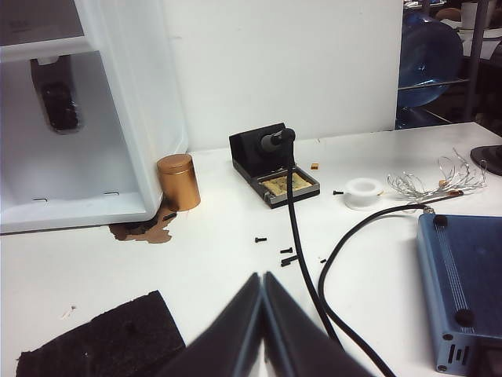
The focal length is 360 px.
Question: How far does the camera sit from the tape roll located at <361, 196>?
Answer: The tape roll located at <361, 196> sits about 41.3 centimetres away.

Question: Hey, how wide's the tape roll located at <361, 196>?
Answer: Best guess: 4.2 centimetres.

